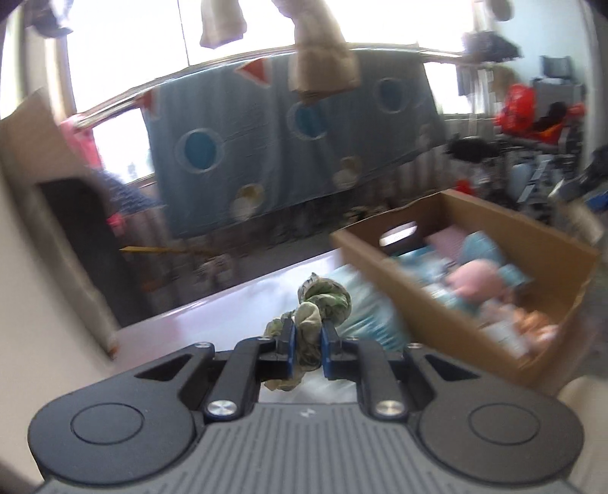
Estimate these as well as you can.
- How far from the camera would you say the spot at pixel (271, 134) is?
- about 135.4 centimeters
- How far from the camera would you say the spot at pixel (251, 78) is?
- about 118.5 centimeters
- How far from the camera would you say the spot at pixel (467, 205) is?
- about 53.2 centimeters
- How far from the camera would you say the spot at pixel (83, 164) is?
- about 43.3 centimeters
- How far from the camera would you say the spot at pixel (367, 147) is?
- about 150.7 centimeters
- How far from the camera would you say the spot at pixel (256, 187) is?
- about 147.2 centimeters
